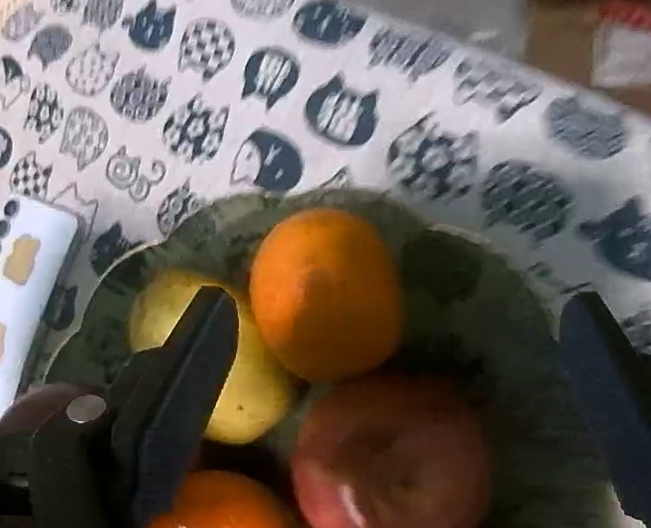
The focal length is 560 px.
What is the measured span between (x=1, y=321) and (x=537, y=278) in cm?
30.1

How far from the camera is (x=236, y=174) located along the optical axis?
28.8 centimetres

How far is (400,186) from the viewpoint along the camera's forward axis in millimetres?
255

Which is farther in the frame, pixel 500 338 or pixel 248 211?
pixel 248 211

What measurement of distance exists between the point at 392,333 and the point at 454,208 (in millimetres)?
79

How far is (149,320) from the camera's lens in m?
0.220

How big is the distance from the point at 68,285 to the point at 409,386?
0.219 m

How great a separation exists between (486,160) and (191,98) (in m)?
0.172

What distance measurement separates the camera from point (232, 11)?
302mm

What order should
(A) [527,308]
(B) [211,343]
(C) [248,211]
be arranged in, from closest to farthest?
(B) [211,343], (A) [527,308], (C) [248,211]

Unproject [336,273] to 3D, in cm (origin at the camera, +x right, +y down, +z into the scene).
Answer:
(0.4, 0.3, 19.1)

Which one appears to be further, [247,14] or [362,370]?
[247,14]

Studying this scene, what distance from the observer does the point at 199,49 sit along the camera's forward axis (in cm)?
31.0

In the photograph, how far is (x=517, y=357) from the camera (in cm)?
22.5

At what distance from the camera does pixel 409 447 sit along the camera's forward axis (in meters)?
0.175

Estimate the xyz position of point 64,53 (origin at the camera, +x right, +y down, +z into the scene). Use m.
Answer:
(-0.187, -0.136, 0.342)

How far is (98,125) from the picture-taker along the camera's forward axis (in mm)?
327

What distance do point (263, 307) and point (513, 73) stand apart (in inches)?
6.34

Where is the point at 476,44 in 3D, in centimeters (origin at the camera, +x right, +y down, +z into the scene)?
(19.7, -28.8, 67.8)

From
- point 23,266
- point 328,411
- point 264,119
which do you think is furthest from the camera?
point 23,266

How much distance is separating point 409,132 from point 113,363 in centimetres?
17.7

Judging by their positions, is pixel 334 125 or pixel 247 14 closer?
pixel 334 125

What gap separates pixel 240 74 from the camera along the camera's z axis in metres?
0.299
